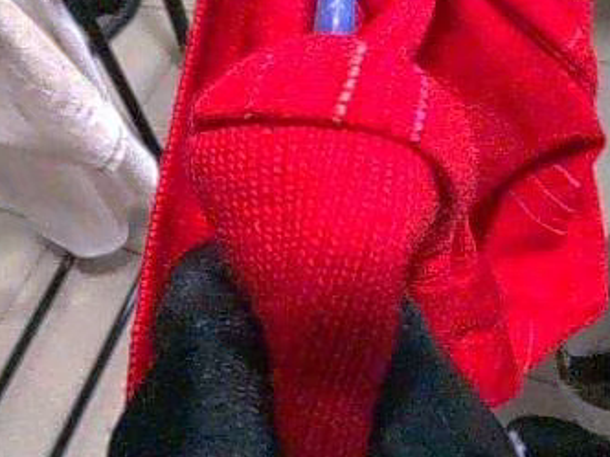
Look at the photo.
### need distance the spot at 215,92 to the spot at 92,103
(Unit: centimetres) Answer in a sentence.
I get 64.9cm.

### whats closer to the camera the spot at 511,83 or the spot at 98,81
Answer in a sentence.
It's the spot at 511,83.

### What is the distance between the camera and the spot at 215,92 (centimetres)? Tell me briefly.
7.0cm.

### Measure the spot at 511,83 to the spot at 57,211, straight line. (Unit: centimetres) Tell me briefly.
Best guess: 82.3cm.

